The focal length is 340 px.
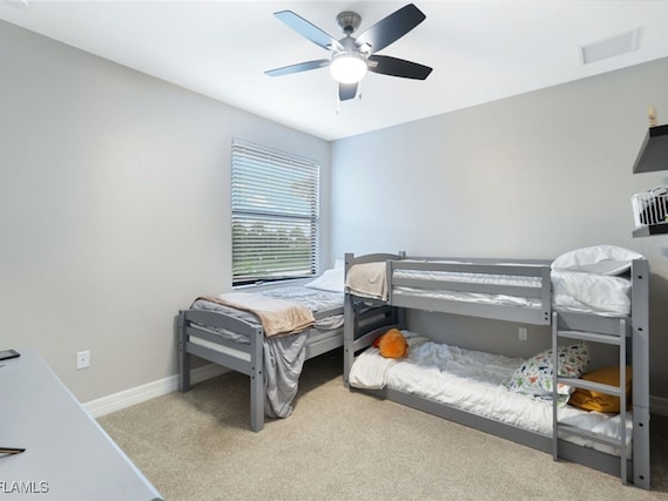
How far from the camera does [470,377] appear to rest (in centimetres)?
255

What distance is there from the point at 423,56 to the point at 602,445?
261 centimetres

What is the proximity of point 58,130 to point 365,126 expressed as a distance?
106 inches

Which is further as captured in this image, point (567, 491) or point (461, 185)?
point (461, 185)

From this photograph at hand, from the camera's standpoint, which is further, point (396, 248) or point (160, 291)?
point (396, 248)

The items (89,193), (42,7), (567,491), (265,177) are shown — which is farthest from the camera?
(265,177)

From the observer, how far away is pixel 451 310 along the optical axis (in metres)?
2.36

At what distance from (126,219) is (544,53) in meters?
3.22

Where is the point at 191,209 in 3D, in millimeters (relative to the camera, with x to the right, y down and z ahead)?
(-1234, -359, 2995)

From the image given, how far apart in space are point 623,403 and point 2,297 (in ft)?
11.7

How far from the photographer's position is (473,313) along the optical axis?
7.41 feet

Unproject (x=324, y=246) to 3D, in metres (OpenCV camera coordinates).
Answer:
(-0.11, -0.05, 4.31)

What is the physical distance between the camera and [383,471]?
1.85 m

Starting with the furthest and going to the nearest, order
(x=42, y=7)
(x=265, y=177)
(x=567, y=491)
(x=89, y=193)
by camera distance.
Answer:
(x=265, y=177)
(x=89, y=193)
(x=42, y=7)
(x=567, y=491)

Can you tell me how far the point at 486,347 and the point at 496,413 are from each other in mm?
990

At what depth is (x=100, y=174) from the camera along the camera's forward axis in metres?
2.47

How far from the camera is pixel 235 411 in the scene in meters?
2.51

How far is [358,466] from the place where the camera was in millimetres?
1888

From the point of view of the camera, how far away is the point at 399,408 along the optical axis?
99.8 inches

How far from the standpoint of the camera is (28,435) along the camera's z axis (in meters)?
0.92

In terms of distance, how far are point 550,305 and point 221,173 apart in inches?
111

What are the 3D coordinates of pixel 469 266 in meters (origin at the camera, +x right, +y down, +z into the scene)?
(0.91, 0.11, 2.25)

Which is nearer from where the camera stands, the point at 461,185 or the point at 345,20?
the point at 345,20
